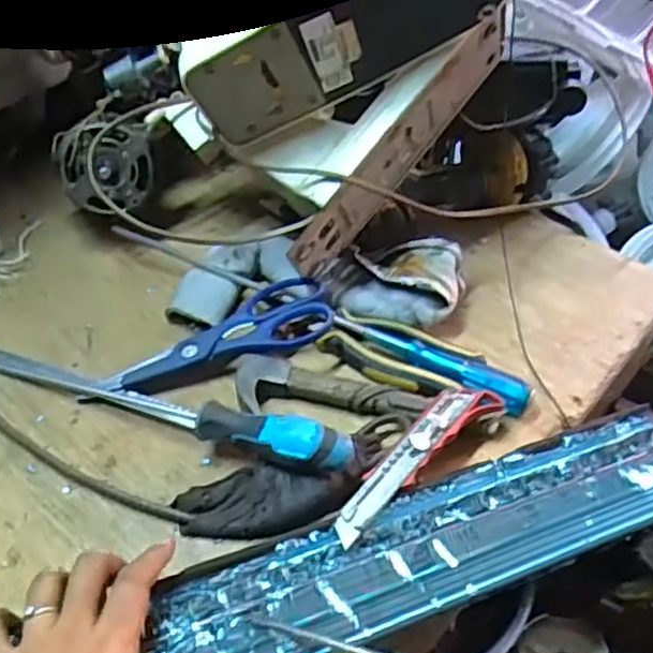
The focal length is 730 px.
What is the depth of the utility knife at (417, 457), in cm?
50.6
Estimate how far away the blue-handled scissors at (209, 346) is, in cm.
56.9
